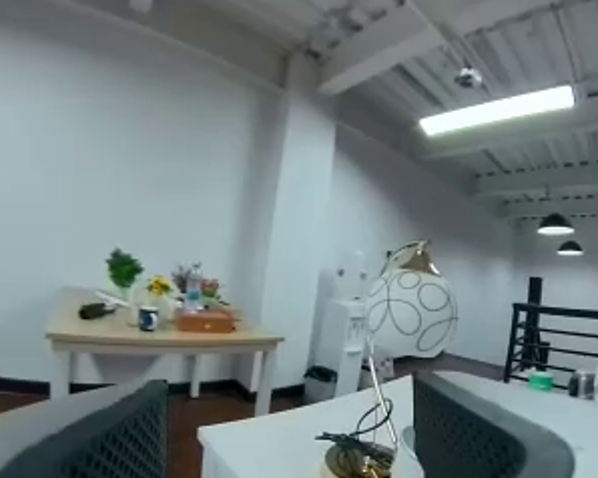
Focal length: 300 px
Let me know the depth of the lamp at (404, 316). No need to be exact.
0.4 m.
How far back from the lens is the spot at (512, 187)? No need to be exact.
4.7 m.
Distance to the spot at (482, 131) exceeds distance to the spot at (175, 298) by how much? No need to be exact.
1.6 m.
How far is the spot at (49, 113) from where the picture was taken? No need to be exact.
1.6 m.
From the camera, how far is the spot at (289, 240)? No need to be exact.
2.5 m.
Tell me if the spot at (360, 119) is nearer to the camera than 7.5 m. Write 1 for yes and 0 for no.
1
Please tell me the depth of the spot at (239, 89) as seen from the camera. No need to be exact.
2.4 m.
